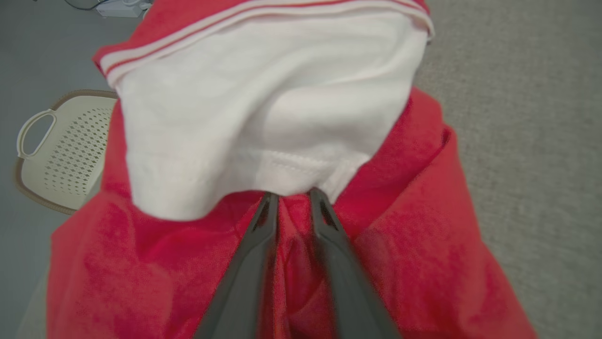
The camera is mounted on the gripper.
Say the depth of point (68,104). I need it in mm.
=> 430
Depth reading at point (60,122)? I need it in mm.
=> 427
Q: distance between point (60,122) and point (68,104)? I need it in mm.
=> 37
